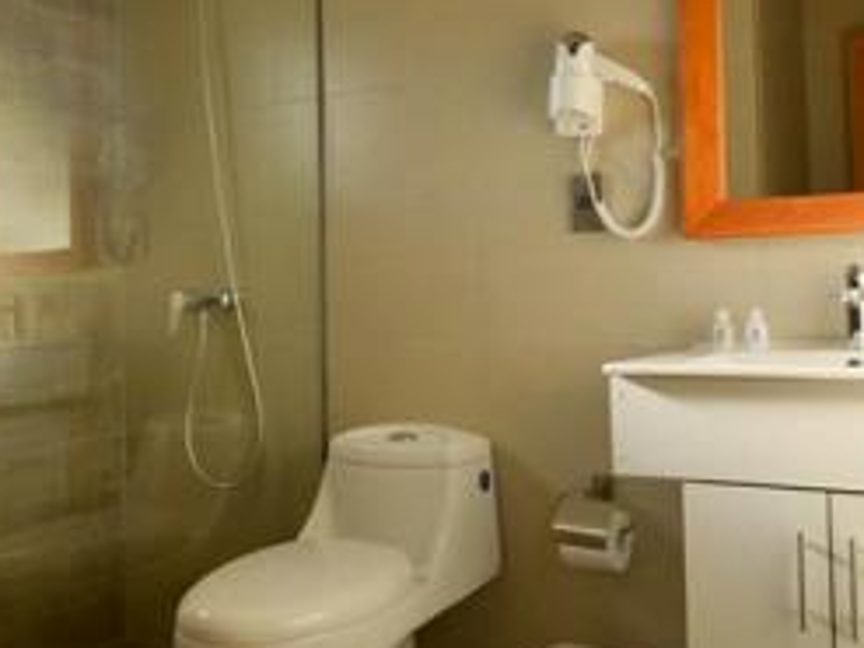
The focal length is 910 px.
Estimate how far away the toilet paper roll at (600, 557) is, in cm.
175.7
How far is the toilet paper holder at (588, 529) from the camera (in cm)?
176.8
